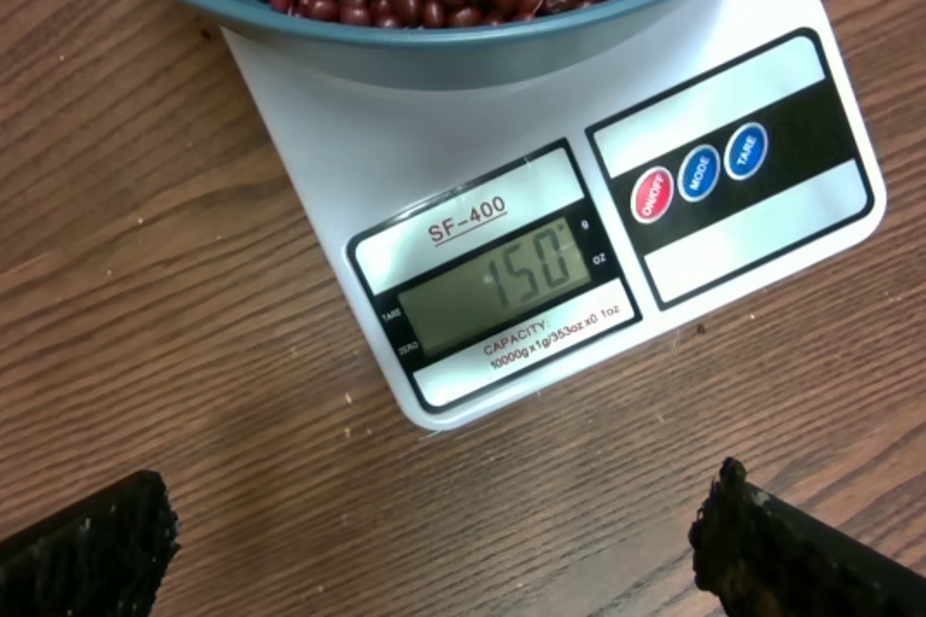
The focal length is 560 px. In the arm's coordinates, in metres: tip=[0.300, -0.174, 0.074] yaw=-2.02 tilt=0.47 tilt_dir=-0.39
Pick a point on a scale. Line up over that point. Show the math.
Scale: pixel (586, 220)
Spot straight below the gripper: (452, 428)
Error right in the image ~ 0.037 m
Error up in the image ~ 0.059 m
Image right, in the arm's axes = (cos(yaw), sin(yaw)) = (cos(-2.02), sin(-2.02)) = (-0.434, -0.901)
Image up, in the arm's axes = (-sin(yaw), cos(yaw)) = (0.901, -0.434)
Move = error right * image right + error up * image up = 0.037 * (-0.434, -0.901) + 0.059 * (0.901, -0.434) = (0.037, -0.059) m
Goal = tip + move = (0.300, -0.174) + (0.037, -0.059) = (0.337, -0.233) m
Length of the move = sqrt(0.037**2 + (-0.059)**2) = 0.070 m
Lined up before the move (within 0.02 m)? 0.070 >= 0.02, so no
